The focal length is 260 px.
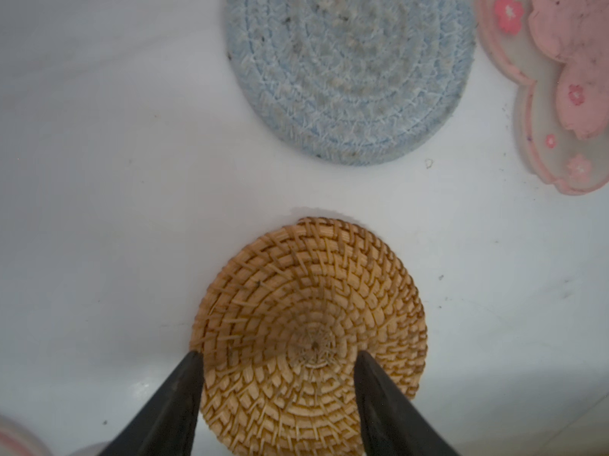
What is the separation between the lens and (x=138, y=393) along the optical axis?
101 millimetres

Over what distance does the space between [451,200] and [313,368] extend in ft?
0.321

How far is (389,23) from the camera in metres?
0.112

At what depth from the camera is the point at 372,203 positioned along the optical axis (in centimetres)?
12.0

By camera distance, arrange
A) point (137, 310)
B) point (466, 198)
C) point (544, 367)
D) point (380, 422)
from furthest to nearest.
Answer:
point (544, 367)
point (466, 198)
point (137, 310)
point (380, 422)

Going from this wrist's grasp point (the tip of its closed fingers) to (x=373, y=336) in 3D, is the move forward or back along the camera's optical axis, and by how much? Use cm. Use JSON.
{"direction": "forward", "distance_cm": 2.8}

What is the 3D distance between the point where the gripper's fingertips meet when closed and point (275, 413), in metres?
0.033

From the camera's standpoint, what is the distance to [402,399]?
0.074m

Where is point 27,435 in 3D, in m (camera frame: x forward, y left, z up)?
(0.091, 0.107, -0.075)

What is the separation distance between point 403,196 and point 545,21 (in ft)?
0.356

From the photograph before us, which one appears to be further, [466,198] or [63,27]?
[466,198]

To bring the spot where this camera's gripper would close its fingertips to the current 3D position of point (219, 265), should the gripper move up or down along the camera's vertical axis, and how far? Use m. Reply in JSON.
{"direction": "up", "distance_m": 0.034}

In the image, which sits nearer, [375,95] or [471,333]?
[375,95]

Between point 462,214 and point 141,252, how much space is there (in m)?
0.145

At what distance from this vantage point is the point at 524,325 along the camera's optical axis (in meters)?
0.148

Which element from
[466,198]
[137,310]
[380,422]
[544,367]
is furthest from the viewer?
[544,367]

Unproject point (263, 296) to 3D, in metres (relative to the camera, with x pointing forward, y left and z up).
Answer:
(0.107, 0.018, -0.027)

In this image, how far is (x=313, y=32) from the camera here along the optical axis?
104mm

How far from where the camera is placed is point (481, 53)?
0.127 m

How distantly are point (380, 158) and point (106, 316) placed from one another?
0.424ft

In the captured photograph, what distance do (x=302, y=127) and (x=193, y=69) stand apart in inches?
1.87

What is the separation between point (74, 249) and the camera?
89 mm

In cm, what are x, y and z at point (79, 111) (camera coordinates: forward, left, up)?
(8.6, 8.3, 4.0)

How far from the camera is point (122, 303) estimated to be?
0.096m

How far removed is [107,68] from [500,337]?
0.213 m

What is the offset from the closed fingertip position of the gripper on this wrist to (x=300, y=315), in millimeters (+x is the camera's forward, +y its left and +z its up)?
(18, -8, 13)
